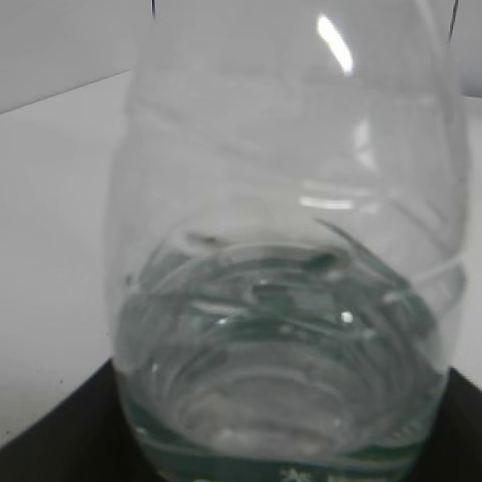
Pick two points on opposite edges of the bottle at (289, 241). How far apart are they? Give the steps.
Actual size ≈ 19.8 cm
Edge pixels: (107, 241), (462, 241)
Apparent size = 462 - 107 = 355 px
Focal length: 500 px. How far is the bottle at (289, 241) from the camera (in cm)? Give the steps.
Distance = focal length × actual size / apparent size = 500 × 19.8 / 355 = 27.9 cm
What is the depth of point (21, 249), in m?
0.27
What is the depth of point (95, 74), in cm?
59.8
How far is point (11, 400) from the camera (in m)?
0.18
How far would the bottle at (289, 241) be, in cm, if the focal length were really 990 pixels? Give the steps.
Distance = focal length × actual size / apparent size = 990 × 19.8 / 355 = 55.2 cm
